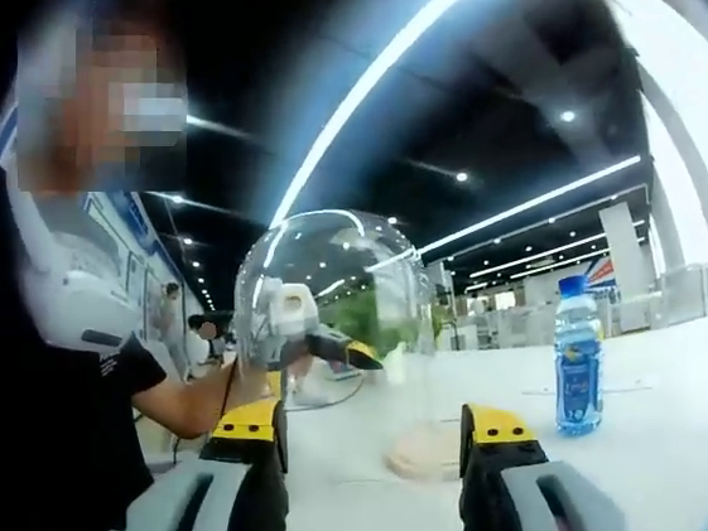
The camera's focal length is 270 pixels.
Range to pixel <210, 122>? Report lengths in m.

2.10m

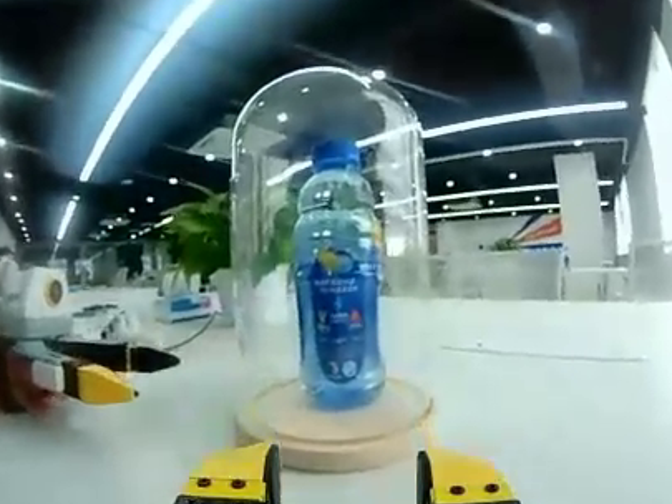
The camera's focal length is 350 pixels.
Range to pixel <579, 181>? Report lengths in m.

3.73m

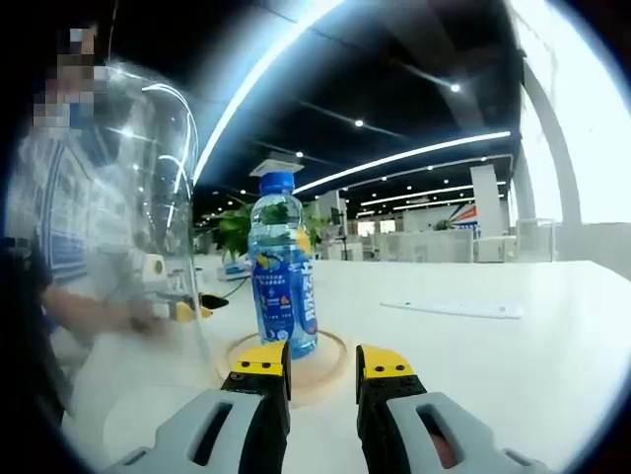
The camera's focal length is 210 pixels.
Range to pixel <241, 377>? Report lengths in m.

0.07m

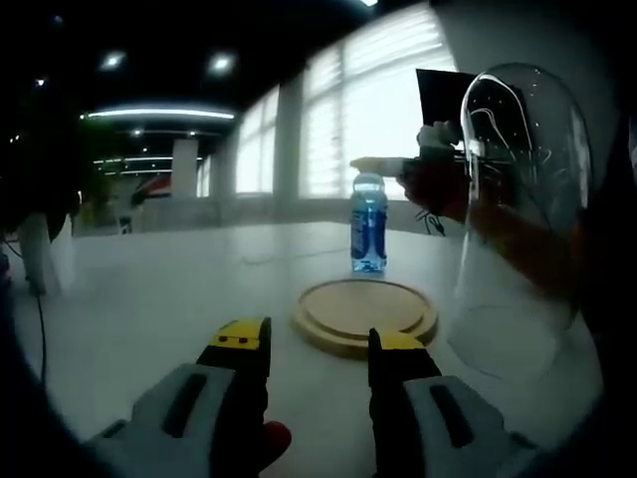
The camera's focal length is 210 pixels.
Range to pixel <148, 271>? Report lengths in m.

0.34m

